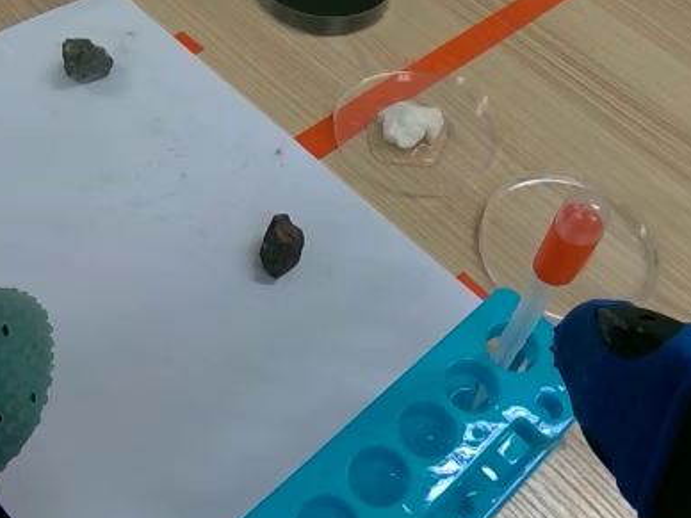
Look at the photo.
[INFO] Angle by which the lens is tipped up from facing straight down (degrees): 34
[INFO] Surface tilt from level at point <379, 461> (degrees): 18
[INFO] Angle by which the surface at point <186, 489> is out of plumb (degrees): 90
